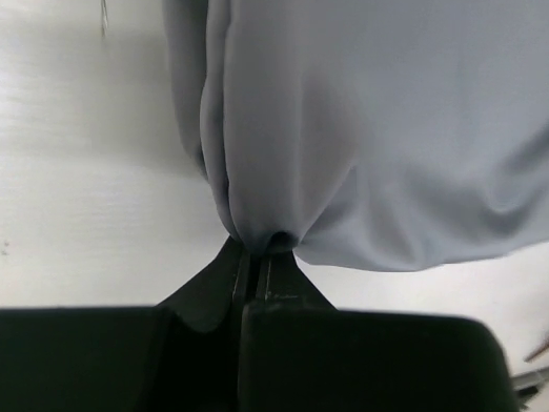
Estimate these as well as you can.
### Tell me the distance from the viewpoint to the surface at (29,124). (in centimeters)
12.0 centimetres

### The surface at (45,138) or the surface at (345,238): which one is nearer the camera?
the surface at (45,138)

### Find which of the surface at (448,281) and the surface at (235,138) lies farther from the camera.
the surface at (448,281)

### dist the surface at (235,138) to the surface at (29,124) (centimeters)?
6.1 centimetres

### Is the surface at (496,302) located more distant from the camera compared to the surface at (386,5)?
yep

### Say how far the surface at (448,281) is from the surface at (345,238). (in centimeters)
13.6 centimetres

